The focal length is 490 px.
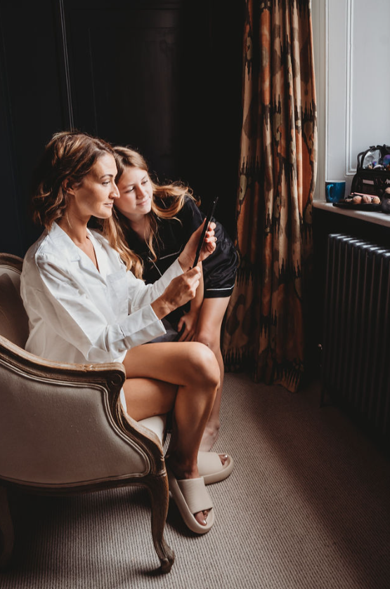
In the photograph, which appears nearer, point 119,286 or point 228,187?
point 119,286

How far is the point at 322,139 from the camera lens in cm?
229

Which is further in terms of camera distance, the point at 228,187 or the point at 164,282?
the point at 228,187

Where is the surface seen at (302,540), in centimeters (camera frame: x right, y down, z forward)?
(33, 76, 150)

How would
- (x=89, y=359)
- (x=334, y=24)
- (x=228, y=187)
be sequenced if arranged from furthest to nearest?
(x=228, y=187), (x=334, y=24), (x=89, y=359)

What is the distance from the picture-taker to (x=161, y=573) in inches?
55.8

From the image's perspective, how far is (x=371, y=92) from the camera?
223 cm

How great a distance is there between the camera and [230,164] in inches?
101

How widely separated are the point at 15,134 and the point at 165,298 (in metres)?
1.49

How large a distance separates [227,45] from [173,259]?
1.17 meters

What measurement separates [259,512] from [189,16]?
2210 millimetres

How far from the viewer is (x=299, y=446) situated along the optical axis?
195 cm

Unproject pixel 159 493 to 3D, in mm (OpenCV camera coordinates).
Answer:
(-96, 545, 1337)

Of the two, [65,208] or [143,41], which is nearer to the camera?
[65,208]

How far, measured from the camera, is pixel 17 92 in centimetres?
234

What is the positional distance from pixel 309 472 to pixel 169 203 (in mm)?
1173

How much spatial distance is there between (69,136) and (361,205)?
118cm

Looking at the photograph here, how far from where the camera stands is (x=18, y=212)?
97.8 inches

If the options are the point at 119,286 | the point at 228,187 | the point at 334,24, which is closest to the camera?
the point at 119,286

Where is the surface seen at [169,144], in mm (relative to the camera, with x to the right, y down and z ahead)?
(-130, -772, 2504)

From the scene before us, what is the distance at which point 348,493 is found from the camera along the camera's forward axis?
5.54 ft

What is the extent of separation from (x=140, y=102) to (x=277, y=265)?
1058 millimetres

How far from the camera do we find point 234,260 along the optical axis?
7.00 feet
